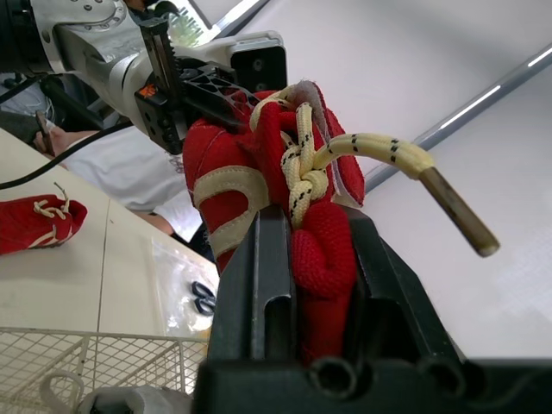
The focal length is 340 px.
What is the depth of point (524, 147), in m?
0.83
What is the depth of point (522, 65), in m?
0.86
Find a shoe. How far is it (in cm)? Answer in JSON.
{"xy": [39, 222], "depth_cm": 42.4}
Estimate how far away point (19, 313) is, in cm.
37.7
